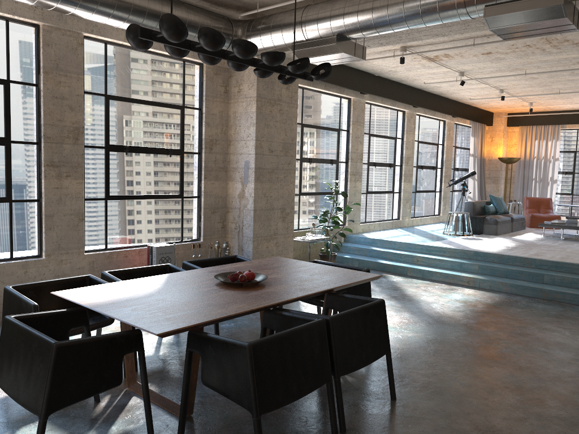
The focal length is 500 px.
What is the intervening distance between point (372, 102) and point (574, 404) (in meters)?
7.59

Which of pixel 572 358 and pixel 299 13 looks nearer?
pixel 572 358

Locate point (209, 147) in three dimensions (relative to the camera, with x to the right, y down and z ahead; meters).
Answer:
(-1.15, -1.00, 7.22)

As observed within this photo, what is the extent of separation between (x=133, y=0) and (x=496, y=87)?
8.42 meters

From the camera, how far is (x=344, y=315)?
335 cm

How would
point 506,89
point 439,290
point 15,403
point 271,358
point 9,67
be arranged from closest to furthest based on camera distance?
1. point 271,358
2. point 15,403
3. point 9,67
4. point 439,290
5. point 506,89

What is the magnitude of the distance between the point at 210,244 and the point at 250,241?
709 mm

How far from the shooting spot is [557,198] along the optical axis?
14.7m

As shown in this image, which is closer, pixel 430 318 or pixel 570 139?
pixel 430 318

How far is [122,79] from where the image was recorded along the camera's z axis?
20.3ft

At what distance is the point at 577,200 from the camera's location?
1438 cm

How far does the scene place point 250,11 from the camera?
611 cm

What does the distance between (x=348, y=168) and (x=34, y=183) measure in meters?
6.05

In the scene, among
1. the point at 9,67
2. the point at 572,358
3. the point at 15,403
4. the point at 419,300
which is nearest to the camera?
the point at 15,403

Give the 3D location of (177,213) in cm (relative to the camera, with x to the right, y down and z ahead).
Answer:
(-155, -5, 698)

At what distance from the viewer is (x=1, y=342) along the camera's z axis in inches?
119

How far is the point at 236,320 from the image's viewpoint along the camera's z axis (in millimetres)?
5571

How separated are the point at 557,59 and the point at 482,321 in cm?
503

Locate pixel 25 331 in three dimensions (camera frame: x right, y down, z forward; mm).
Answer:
(-1495, 648, 2836)

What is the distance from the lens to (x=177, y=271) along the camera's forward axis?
188 inches

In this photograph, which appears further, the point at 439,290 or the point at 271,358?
the point at 439,290

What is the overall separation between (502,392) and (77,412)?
3.15 m

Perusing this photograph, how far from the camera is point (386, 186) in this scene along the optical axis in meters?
11.3
